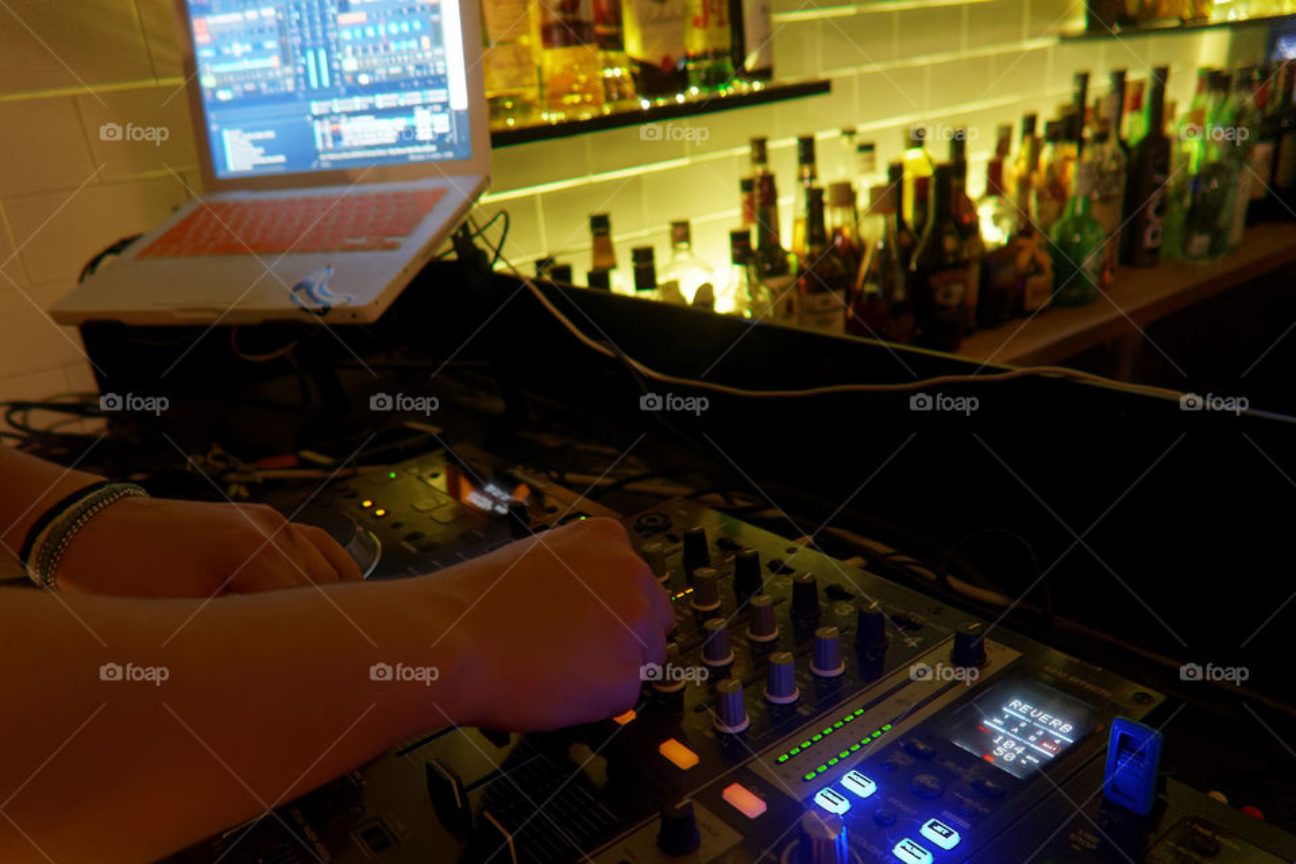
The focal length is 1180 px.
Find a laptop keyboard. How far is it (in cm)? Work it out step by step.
Pixel: (296, 224)
Edge pixels: (139, 254), (439, 200)
Apparent size = √((439 - 139)² + (254 - 200)²) = 305 px
Actual size ≈ 26.2 cm
Distance from the camera = focal length × actual size / apparent size = 1180 × 26.2 / 305 = 101.4 cm
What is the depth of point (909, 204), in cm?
128.3
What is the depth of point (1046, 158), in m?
1.461
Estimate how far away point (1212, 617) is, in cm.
73.7
